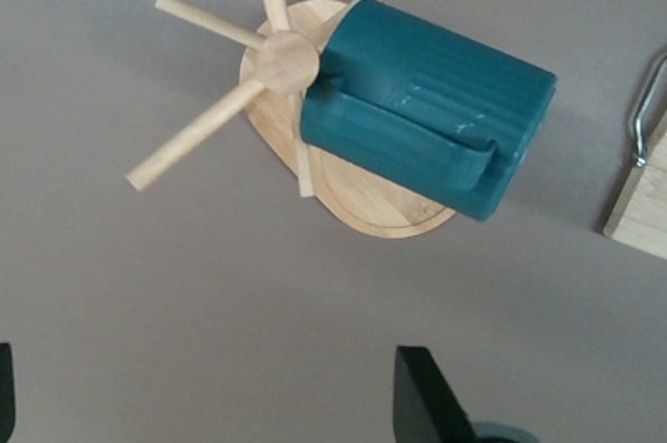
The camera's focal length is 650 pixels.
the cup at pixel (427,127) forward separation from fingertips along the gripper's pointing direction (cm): 11.5
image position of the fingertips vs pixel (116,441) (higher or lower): higher
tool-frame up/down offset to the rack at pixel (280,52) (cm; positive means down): -8.8
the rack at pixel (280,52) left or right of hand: right
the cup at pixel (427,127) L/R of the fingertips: right
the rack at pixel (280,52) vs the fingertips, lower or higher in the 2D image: higher
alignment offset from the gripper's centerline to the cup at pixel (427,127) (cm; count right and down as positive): 8.8, -5.8
